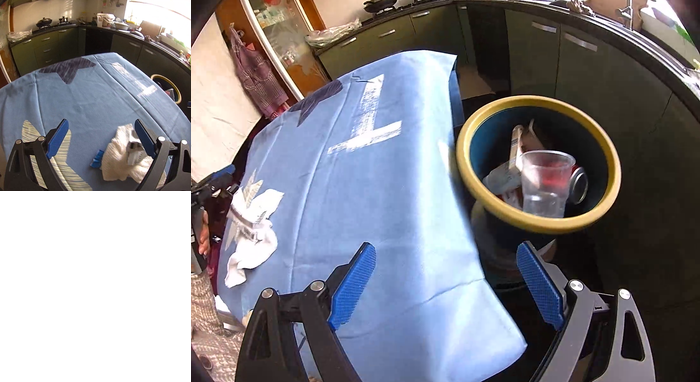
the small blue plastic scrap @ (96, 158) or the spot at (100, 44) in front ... the small blue plastic scrap @ (96, 158)
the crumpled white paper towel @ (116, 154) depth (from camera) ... 0.13 m
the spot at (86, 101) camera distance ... 0.24 m
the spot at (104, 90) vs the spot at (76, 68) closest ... the spot at (104, 90)
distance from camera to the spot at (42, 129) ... 0.18 m
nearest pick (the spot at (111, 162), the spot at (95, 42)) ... the spot at (111, 162)
